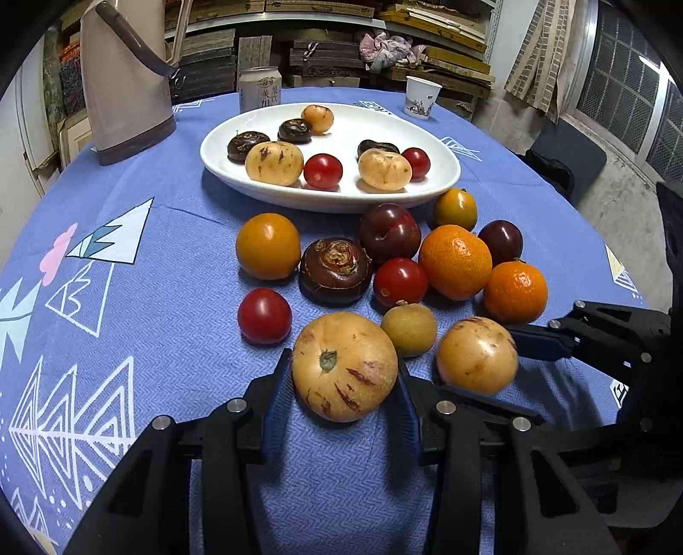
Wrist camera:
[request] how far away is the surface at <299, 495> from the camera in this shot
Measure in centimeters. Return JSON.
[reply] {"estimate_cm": 8.8}
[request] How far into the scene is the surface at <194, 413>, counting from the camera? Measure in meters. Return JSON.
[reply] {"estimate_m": 0.103}
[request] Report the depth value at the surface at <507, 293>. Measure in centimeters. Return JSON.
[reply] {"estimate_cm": 13.0}
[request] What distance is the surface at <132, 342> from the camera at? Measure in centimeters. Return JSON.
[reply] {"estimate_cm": 11.7}
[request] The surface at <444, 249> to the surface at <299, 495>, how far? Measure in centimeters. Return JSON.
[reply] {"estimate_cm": 14.2}
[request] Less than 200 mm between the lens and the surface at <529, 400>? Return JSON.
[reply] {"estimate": true}
